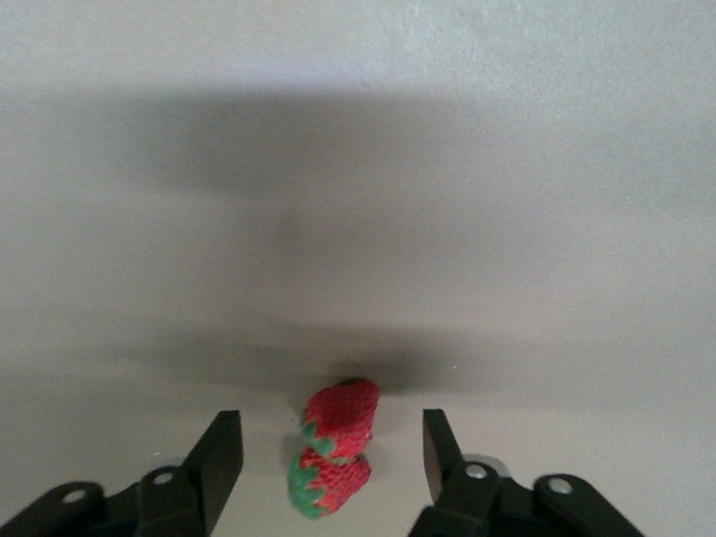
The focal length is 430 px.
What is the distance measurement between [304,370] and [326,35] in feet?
0.426

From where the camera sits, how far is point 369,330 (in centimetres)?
17.9

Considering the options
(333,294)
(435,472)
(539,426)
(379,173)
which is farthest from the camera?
(539,426)

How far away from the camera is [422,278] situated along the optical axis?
16.8cm

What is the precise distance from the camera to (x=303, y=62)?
0.455ft

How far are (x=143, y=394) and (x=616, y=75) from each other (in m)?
0.225

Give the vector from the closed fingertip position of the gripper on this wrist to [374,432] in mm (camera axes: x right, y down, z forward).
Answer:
(17, 16, 37)

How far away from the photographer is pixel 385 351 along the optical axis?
0.183 m

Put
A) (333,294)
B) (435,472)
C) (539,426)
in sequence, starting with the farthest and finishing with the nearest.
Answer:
(539,426), (333,294), (435,472)

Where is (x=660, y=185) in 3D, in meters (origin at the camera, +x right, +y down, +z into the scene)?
(0.105, -0.030, 0.150)

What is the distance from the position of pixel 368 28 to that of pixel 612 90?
8.1cm

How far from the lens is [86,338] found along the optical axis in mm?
186

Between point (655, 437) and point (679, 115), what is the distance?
142 mm

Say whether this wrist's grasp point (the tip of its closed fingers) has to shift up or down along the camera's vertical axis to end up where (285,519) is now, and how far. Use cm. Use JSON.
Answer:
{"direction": "down", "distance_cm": 7.2}

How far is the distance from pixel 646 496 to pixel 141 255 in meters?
0.257

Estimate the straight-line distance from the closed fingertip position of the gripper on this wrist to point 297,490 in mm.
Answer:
44

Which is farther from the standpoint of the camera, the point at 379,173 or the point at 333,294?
the point at 333,294

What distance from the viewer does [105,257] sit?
6.71 inches

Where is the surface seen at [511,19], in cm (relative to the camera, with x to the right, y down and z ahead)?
(4.6, -7.7, 13.2)

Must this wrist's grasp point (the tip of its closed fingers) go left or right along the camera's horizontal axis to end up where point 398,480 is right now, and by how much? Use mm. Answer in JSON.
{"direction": "right", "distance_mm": 30}

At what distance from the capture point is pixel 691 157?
146 millimetres

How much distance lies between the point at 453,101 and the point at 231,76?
0.074m

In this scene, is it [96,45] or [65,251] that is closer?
[96,45]

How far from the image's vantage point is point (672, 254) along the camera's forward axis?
0.525 feet

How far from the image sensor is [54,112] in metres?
0.148

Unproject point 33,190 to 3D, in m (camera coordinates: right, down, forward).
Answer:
(-0.122, -0.030, 0.160)

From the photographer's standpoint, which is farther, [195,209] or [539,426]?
[539,426]
